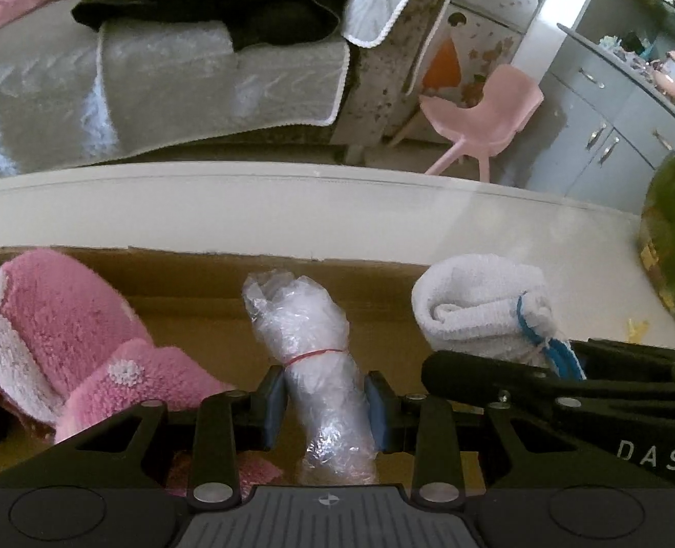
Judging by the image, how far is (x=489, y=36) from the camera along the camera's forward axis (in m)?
1.075

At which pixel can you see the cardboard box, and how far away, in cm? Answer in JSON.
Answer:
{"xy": [207, 272], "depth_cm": 17.7}

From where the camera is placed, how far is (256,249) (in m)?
0.245

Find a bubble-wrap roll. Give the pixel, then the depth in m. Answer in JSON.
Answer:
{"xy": [314, 354], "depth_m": 0.147}

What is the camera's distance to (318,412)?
13.6cm

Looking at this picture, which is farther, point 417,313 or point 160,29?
point 160,29

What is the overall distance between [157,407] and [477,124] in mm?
1298

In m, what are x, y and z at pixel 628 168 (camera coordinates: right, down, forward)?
(0.835, -0.314, 0.836)

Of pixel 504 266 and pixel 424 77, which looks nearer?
pixel 504 266

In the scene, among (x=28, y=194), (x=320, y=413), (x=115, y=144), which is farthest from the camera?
(x=115, y=144)

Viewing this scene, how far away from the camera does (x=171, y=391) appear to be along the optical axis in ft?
0.365

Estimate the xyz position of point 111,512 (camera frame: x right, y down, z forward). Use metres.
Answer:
(-0.037, 0.039, 0.046)

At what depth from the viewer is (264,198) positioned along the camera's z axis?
0.278 meters

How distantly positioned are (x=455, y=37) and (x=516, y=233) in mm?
1051

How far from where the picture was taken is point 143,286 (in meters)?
0.175

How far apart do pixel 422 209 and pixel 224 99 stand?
27.14 inches

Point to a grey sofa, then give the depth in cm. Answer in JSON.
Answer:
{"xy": [125, 77], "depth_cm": 67.0}

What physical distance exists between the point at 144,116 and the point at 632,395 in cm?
95.8

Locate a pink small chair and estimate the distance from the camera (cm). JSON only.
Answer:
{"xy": [478, 118], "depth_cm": 116.5}

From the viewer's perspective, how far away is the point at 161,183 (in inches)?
10.22

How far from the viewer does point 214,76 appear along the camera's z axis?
755 mm
